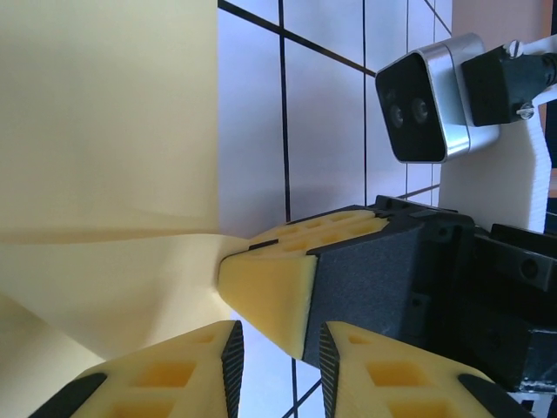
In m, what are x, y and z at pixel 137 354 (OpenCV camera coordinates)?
(-0.029, 0.030, 0.072)

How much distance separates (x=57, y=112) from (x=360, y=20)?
0.705 feet

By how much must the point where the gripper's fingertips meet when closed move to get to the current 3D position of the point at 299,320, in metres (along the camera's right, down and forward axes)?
(0.006, 0.000, 0.014)

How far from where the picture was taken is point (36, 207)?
8.9 cm

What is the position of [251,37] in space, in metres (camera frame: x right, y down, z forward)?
(-0.011, -0.076, 0.150)

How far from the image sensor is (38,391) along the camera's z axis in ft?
0.300

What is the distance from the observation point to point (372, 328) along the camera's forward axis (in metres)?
0.114

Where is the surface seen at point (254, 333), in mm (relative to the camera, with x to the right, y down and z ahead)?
(-11, 58, 162)

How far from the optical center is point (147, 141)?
0.372 feet

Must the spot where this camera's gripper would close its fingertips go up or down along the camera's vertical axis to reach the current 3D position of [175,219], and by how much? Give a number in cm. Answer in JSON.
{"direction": "up", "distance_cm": 3.1}

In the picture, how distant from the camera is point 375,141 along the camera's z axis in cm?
26.8

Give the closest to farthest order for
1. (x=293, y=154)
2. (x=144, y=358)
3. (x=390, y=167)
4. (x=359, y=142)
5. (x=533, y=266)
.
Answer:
1. (x=144, y=358)
2. (x=533, y=266)
3. (x=293, y=154)
4. (x=359, y=142)
5. (x=390, y=167)

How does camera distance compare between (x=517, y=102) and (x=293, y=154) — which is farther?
(x=293, y=154)

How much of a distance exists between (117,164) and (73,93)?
0.074ft

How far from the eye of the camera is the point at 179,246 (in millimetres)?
126

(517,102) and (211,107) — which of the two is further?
(211,107)

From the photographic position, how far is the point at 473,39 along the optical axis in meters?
0.115

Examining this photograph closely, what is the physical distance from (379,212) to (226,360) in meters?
0.090

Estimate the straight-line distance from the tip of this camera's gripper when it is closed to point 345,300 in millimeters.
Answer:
27

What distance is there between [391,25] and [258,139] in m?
0.205

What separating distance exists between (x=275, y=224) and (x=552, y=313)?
11.1 centimetres

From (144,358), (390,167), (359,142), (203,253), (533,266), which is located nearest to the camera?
(144,358)

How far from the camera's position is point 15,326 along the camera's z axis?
8.7 cm

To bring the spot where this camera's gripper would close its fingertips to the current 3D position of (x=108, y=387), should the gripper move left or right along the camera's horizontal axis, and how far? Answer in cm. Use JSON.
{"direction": "left", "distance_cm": 3.1}

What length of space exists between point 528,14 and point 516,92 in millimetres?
512

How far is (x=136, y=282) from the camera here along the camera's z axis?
11.3 cm

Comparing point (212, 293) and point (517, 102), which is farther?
point (212, 293)
